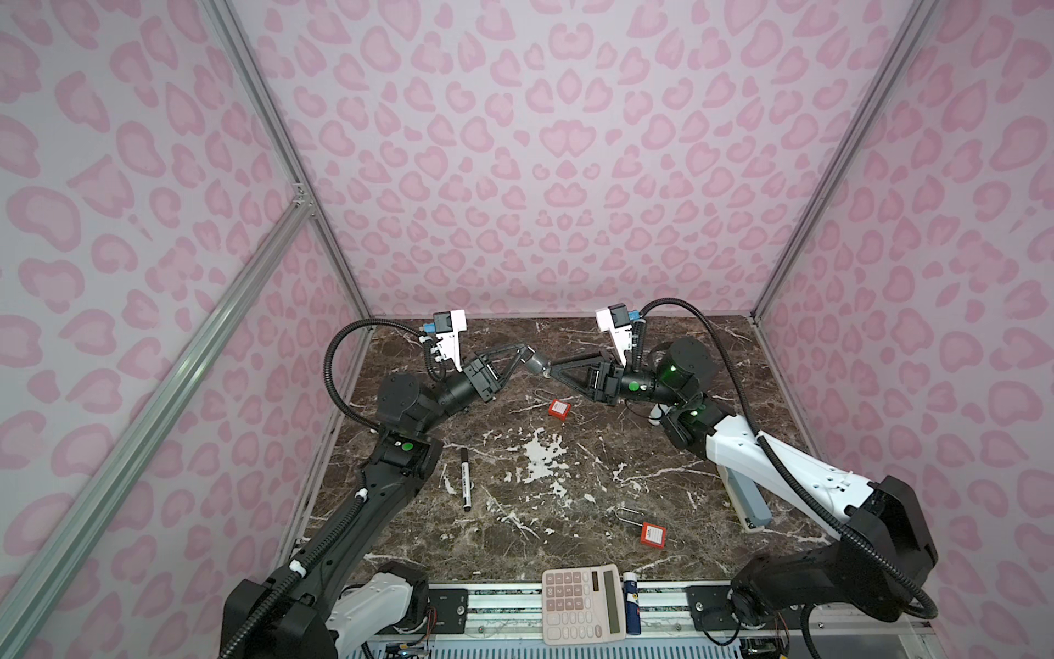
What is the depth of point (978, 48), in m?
0.64
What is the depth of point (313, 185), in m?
0.95
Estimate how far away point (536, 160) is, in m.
0.92
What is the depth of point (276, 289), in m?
0.88
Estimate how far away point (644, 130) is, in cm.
87.7
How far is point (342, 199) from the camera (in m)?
0.98
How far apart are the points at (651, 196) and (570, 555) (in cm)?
81.9
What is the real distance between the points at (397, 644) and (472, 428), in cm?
43.9
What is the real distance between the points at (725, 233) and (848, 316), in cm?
34.1
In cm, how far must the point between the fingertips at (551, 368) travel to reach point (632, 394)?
12.9
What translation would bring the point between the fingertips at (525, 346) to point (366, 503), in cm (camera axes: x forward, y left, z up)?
-14.6, 18.6, -19.2
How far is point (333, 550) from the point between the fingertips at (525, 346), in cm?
35.9
